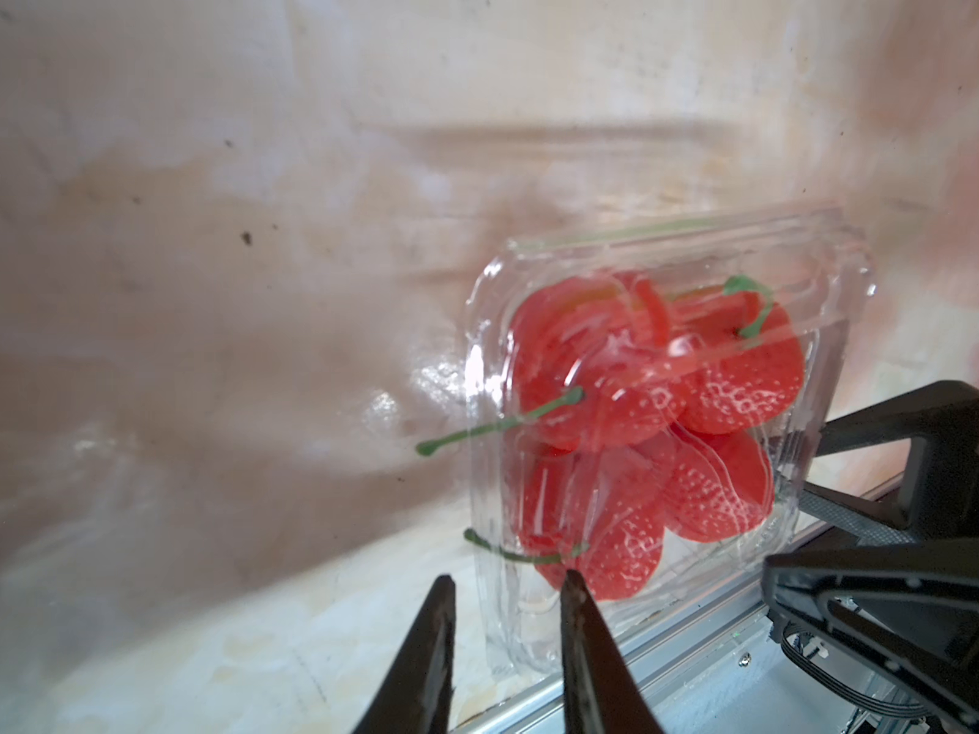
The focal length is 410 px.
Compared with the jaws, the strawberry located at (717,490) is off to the right.
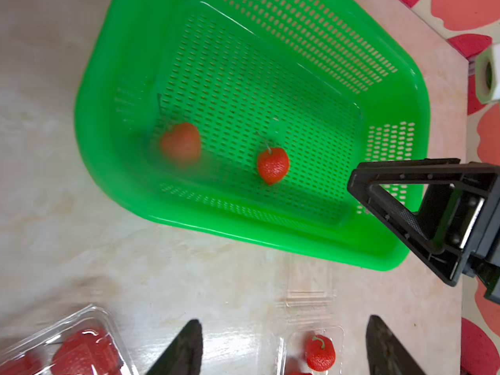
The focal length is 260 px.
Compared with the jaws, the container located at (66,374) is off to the left.
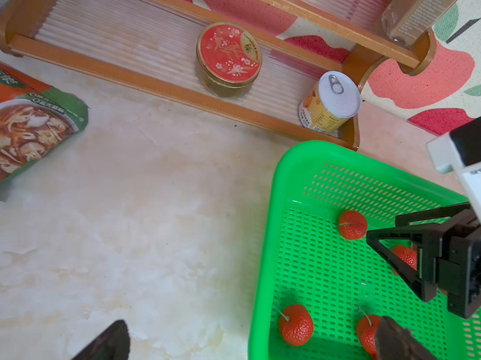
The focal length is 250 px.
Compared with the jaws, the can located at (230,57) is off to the left.
